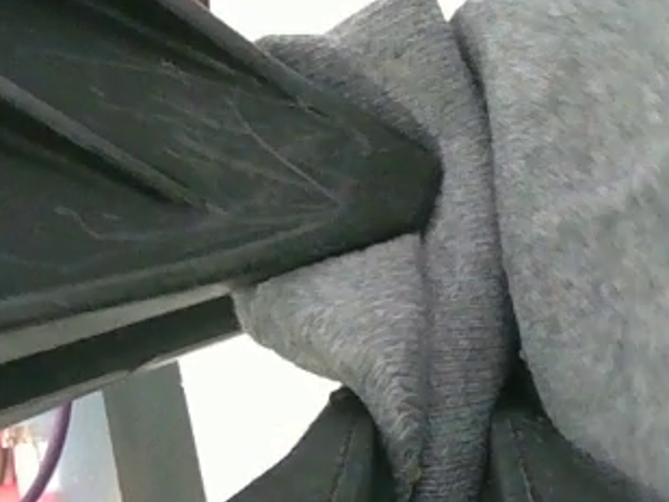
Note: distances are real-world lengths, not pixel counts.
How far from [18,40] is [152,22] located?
0.054 feet

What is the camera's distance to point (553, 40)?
12.6 centimetres

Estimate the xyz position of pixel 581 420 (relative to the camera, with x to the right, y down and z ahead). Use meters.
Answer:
(0.031, 0.021, 0.113)

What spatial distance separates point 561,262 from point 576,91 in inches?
0.91

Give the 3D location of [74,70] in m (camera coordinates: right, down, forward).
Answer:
(-0.032, -0.023, 0.124)

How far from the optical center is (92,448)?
1.726ft

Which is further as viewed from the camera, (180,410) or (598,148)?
(180,410)

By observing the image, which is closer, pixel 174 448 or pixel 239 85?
pixel 239 85

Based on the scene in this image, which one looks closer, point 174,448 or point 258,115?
point 258,115

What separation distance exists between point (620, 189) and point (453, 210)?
0.025m

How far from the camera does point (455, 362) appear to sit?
121mm

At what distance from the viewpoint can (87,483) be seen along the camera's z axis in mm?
556

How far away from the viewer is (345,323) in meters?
0.121

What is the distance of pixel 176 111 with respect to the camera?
0.414ft

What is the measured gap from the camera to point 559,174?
4.72 inches

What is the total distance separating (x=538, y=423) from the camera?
0.116 meters

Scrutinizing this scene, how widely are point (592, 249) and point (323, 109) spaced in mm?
42

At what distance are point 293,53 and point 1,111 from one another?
1.64 inches

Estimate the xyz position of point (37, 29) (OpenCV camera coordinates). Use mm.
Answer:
(-36, -28, 124)

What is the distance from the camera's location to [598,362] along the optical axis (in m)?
0.112

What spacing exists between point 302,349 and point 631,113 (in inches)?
2.07
